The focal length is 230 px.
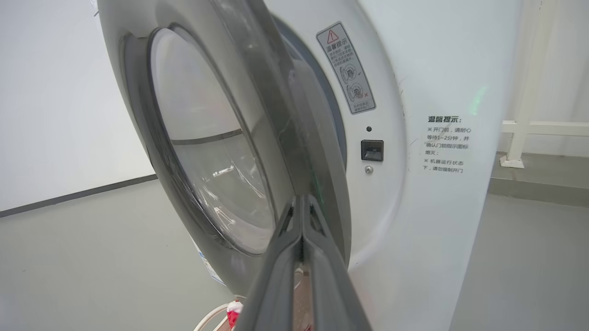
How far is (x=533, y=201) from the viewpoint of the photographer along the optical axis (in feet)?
2.438

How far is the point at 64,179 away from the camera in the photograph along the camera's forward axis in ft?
4.080

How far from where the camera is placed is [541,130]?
756 millimetres

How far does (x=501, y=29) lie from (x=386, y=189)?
0.158m

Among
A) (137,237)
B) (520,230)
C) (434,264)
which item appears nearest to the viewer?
(434,264)

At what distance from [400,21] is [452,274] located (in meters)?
0.243

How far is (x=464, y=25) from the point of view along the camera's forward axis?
5.69 inches

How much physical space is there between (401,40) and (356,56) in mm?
43

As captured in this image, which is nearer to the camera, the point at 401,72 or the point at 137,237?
the point at 401,72

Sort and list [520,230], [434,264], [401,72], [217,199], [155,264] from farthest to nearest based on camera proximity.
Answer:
[155,264] > [520,230] > [217,199] > [434,264] > [401,72]

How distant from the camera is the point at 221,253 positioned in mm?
404

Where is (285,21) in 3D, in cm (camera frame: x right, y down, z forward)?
(-0.8, -14.2, 22.5)

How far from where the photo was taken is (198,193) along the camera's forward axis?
0.431 m

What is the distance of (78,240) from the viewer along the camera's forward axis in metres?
1.036

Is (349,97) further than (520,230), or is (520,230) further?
(520,230)

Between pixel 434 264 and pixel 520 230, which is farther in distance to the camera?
pixel 520 230

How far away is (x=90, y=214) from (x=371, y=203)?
62.33 inches

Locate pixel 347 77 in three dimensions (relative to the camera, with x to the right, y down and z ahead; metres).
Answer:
(0.051, -0.082, 0.217)

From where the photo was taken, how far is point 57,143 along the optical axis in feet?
3.926

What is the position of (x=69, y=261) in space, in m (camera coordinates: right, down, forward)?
(-0.946, 0.415, 0.908)

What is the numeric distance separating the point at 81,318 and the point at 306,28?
989 millimetres

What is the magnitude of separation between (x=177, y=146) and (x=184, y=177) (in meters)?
0.060

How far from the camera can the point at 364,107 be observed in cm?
22.1
